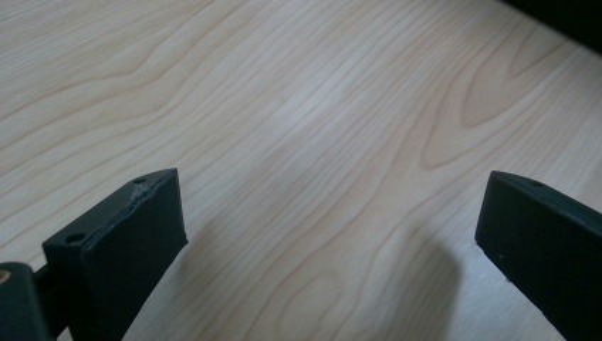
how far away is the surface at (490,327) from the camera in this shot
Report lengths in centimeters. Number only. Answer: 9.3
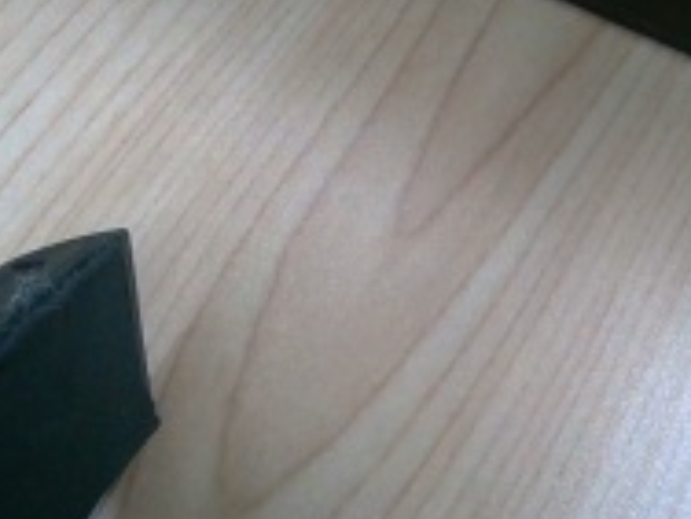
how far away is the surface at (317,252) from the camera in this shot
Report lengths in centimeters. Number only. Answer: 10.5
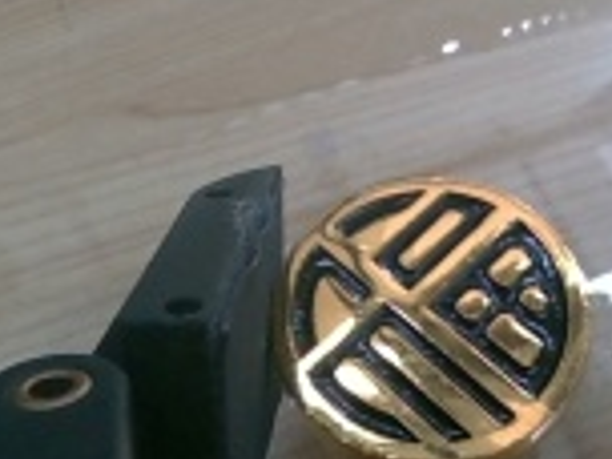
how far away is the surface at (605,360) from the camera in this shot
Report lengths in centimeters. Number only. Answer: 10.8
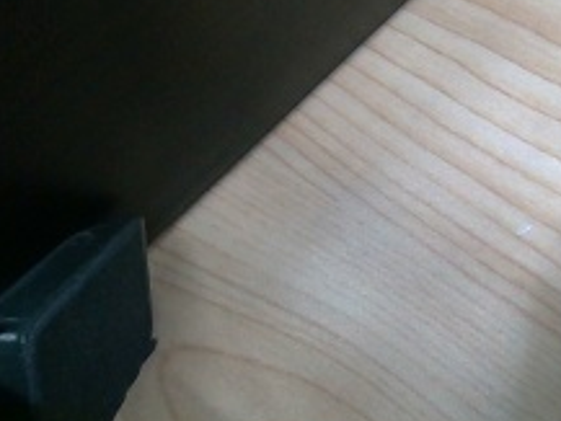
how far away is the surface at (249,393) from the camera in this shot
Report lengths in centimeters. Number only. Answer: 9.6
